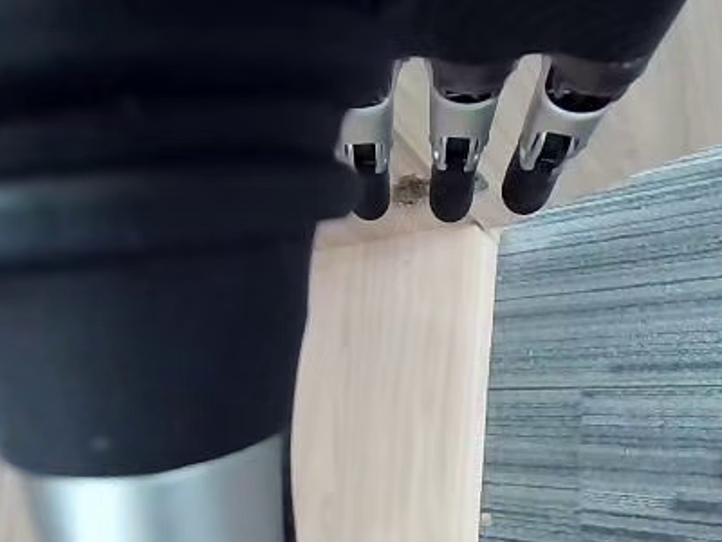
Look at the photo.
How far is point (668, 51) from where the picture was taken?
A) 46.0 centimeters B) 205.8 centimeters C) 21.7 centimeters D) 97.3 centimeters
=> A
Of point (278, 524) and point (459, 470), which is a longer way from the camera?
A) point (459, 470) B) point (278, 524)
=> A
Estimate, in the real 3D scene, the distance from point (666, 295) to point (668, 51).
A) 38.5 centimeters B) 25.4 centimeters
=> B
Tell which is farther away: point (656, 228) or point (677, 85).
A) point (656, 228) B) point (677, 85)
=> A
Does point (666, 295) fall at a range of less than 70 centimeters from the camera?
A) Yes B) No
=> A
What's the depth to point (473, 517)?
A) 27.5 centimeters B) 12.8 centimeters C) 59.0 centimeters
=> C
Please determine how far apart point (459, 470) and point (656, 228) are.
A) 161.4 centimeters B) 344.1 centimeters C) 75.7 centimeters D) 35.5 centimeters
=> D
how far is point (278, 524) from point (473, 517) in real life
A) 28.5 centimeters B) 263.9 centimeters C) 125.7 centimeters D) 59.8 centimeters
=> D
